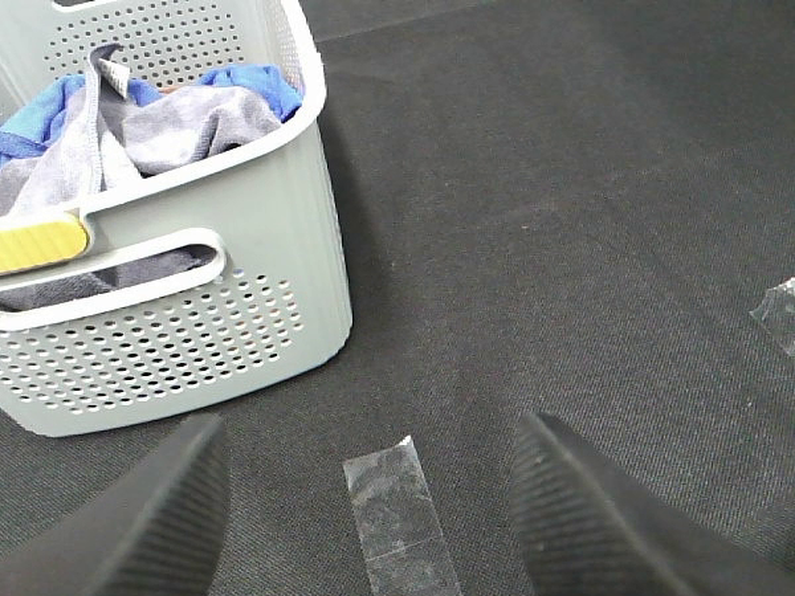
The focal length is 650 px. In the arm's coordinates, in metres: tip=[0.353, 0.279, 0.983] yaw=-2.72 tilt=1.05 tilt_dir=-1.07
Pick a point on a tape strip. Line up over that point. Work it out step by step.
Tape strip: at (398, 531)
Going straight down, the gripper lands: below the image
Error right in the image ≈ -0.009 m
Error up in the image ≈ 0.074 m
Image right, in the arm's axes = (cos(yaw), sin(yaw)) = (cos(-2.72), sin(-2.72)) = (-0.912, -0.409)
Image up, in the arm's axes = (-sin(yaw), cos(yaw)) = (0.409, -0.912)
Move = error right × image right + error up × image up = -0.009 × (-0.912, -0.409) + 0.074 × (0.409, -0.912) = (0.038, -0.064) m
New position = tip + move = (0.353, 0.279) + (0.038, -0.064) = (0.391, 0.215) m
Length of the move = √(0.038² + (-0.064)²) = 0.074 m
Lined up before moving (within 0.02 m)? 0.074 ≥ 0.02, so no
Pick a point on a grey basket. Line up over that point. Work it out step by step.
Grey basket: at (212, 331)
Going straight down, the gripper lands: below the image
Error right in the image ≈ -0.108 m
Error up in the image ≈ 0.165 m
Image right, in the arm's axes = (cos(yaw), sin(yaw)) = (cos(-2.72), sin(-2.72)) = (-0.912, -0.409)
Image up, in the arm's axes = (-sin(yaw), cos(yaw)) = (0.409, -0.912)
Move = error right × image right + error up × image up = -0.108 × (-0.912, -0.409) + 0.165 × (0.409, -0.912) = (0.166, -0.106) m
New position = tip + move = (0.353, 0.279) + (0.166, -0.106) = (0.519, 0.173) m
Length of the move = √(0.166² + (-0.106)²) = 0.197 m
Lined up before moving (within 0.02 m)? 0.197 ≥ 0.02, so no
